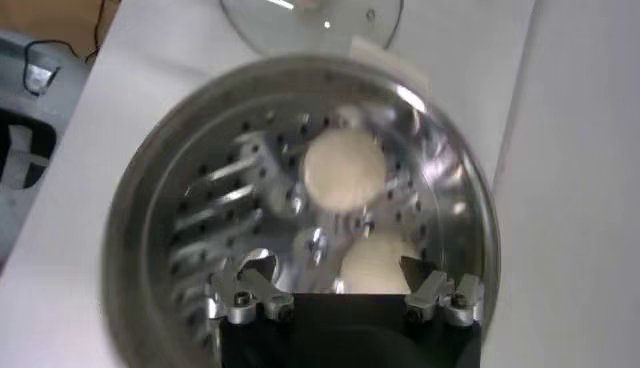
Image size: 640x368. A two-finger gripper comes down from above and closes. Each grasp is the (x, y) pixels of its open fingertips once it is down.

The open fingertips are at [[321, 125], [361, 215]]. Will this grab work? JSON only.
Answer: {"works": true}

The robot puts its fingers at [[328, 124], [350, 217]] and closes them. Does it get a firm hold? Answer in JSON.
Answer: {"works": true}

